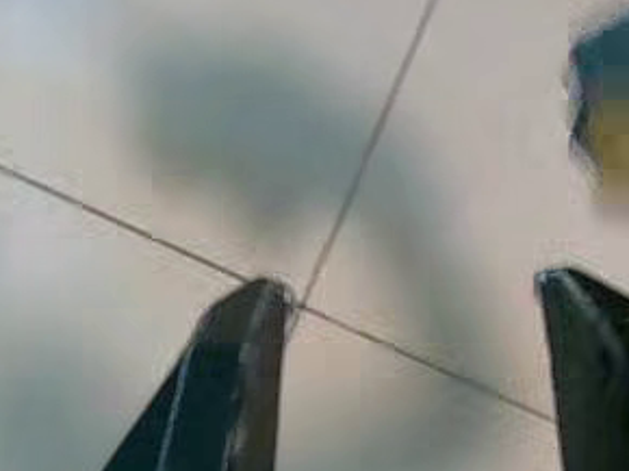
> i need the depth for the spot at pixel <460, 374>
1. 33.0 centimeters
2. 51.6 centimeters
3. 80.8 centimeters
3
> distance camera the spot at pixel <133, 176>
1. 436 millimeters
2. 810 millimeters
2
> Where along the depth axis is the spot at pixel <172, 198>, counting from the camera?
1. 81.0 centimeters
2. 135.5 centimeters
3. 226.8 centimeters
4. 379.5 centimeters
1
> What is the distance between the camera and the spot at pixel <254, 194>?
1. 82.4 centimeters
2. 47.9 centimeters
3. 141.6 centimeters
1
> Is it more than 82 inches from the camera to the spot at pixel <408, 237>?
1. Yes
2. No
2
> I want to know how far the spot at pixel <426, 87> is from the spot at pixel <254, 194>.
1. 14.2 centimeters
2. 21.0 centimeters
2
